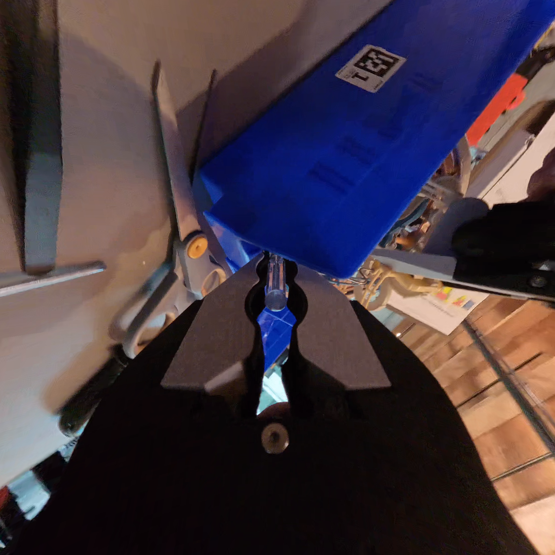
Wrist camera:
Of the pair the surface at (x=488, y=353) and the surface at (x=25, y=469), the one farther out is the surface at (x=488, y=353).
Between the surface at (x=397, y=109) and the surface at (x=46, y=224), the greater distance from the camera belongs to the surface at (x=397, y=109).
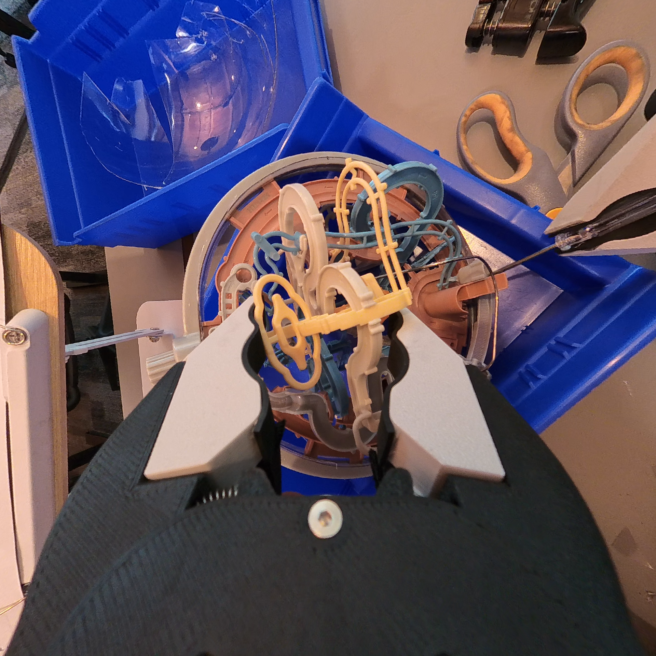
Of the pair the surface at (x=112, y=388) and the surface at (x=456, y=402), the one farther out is the surface at (x=112, y=388).
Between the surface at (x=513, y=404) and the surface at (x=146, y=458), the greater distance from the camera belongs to the surface at (x=513, y=404).
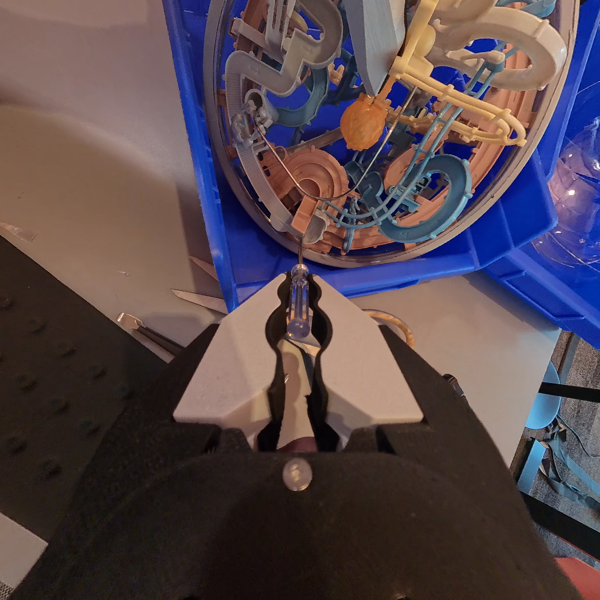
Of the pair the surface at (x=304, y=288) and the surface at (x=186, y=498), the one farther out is the surface at (x=304, y=288).
